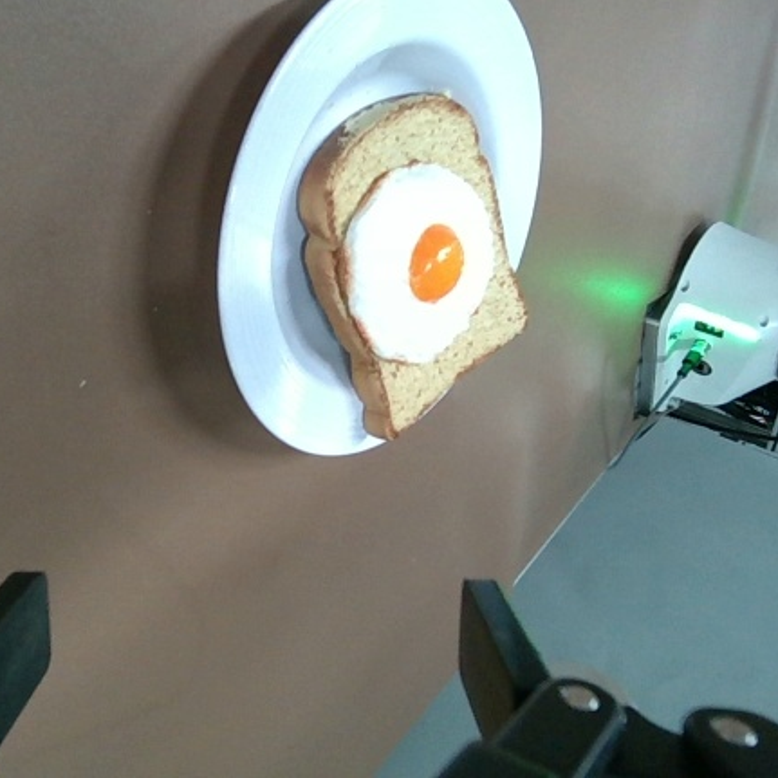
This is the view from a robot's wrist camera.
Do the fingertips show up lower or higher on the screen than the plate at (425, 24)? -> The fingertips are lower in the 2D image.
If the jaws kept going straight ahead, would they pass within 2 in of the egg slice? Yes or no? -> No.
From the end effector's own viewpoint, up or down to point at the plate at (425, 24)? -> I'd say up.
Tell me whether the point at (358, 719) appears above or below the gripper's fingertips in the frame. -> In the frame, the point at (358, 719) is below the gripper's fingertips.
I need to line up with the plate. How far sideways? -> 2.4 in right.
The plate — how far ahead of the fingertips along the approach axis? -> About 5.1 in.
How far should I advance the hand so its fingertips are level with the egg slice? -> It's 6.0 in.
